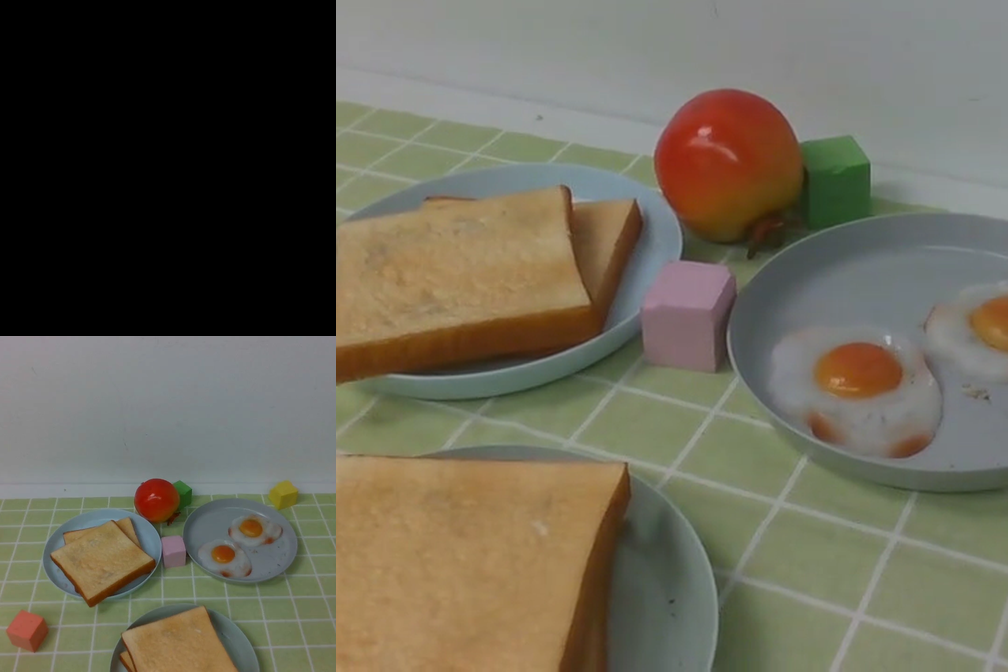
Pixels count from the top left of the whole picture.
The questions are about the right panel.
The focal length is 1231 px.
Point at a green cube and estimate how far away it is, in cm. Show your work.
Pixel: (834, 179)
Opposite edges: (804, 186), (871, 178)
Span in pixels = sqrt((871 - 804)**2 + (186 - 178)**2) = 67 px
Actual span ~ 3.5 cm
Depth = focal length * actual span / span in pixels = 1231 * 3.5 / 67 = 64.3 cm
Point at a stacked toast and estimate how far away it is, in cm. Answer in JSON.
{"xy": [415, 564], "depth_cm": 40.3}
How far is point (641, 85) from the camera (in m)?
0.754
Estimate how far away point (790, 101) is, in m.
0.713
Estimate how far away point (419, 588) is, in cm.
39.4
